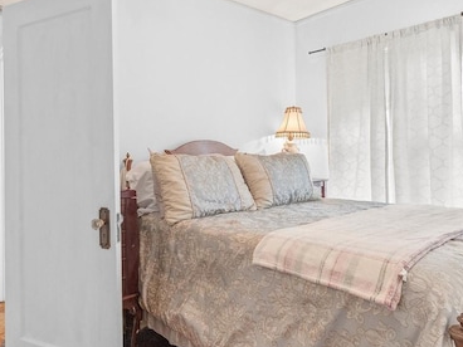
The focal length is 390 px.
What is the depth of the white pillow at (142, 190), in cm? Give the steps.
Endpoints: (136, 161), (144, 214)
Actual size ≈ 35.1 cm
Size in pixels = √((144 − 136)² + (214 − 161)²) = 54 px
Distance from the camera = focal length × actual size / size in pixels = 390 × 35.1 / 54 = 253.5 cm
